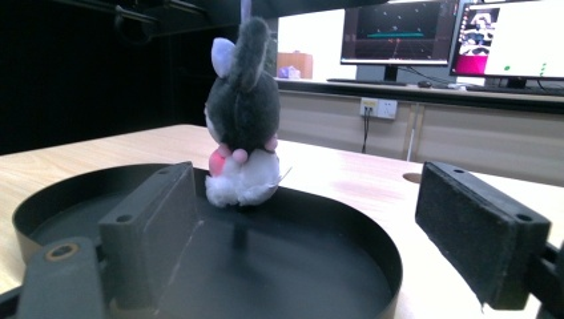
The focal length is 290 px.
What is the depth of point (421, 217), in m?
0.10
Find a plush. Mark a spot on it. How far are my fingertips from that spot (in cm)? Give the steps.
Where the fingertips would meet: at (304, 176), depth ≈ 11.2 cm
Plush: at (241, 110), depth ≈ 19.1 cm
Forward = object depth − fingertip depth = 19.1 − 11.2 = 7.9 cm
Right of the fingertips ≈ -3.5 cm
Down from the fingertips ≈ -3.8 cm
Straight-line distance = √(forward² + right² + down²) = √(7.9² + (-3.5)² + (-3.8)²) = 9.4 cm
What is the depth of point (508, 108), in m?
1.12
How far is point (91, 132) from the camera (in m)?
1.02
